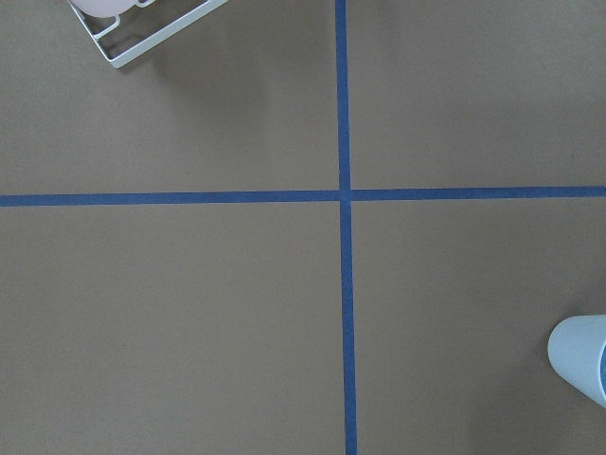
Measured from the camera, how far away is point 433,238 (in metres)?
0.39

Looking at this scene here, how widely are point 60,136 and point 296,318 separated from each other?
0.870 feet

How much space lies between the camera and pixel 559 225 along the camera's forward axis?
1.275 ft

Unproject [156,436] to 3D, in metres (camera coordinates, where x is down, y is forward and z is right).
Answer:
(0.176, 0.376, -0.125)

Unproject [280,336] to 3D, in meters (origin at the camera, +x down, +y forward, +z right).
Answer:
(0.092, 0.381, -0.020)

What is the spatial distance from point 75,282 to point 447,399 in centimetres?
33.8

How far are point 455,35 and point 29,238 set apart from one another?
42.2 cm

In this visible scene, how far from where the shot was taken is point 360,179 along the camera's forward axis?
0.39m

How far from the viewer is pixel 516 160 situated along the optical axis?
392 millimetres

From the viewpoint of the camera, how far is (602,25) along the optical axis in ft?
1.31

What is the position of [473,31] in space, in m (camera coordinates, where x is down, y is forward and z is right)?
(-0.180, 0.400, 0.155)

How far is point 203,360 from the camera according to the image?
0.38 m

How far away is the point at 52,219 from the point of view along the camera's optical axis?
1.271ft

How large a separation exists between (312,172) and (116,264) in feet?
0.62

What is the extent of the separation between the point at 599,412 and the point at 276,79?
407 millimetres

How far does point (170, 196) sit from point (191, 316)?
4.18 inches

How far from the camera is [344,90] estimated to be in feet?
1.30

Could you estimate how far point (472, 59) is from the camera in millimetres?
398
